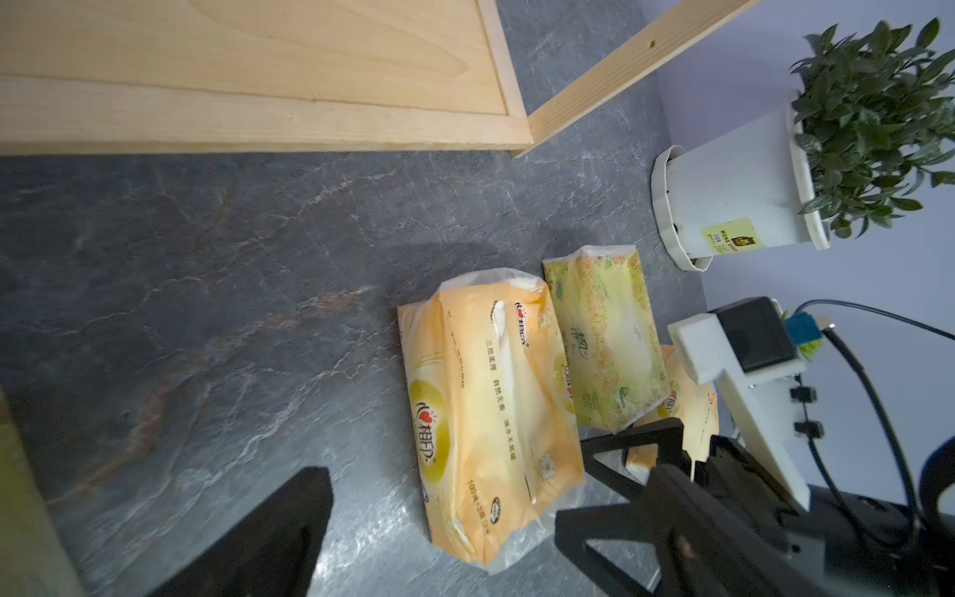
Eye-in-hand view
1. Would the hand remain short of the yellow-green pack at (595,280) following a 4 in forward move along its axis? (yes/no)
Yes.
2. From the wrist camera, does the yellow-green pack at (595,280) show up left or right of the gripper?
Right for the yellow-green pack at (595,280).
